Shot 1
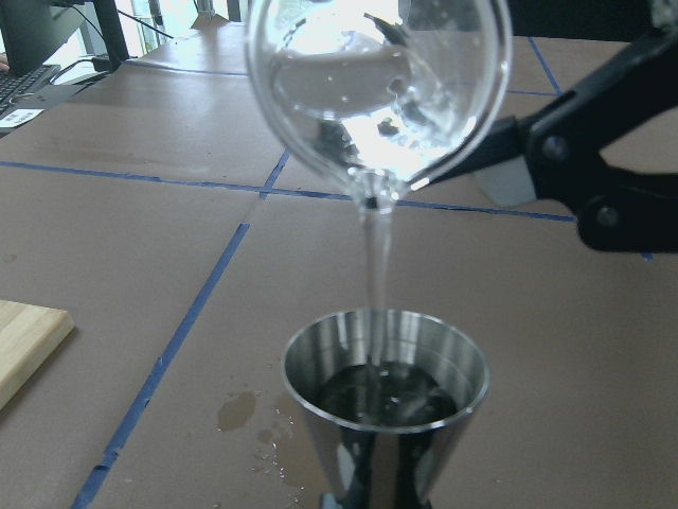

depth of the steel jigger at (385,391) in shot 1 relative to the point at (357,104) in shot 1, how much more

3.3 cm

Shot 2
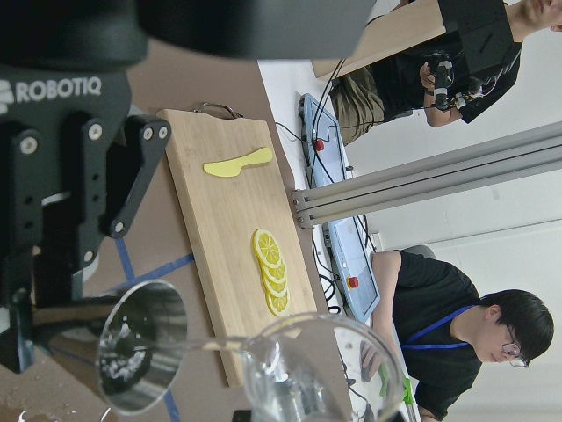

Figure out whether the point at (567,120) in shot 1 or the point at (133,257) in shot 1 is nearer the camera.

the point at (567,120) in shot 1

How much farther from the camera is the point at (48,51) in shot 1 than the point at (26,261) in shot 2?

72.4 cm

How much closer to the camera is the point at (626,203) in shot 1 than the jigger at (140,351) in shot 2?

4.6 cm

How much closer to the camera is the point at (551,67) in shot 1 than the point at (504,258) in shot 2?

139.2 cm

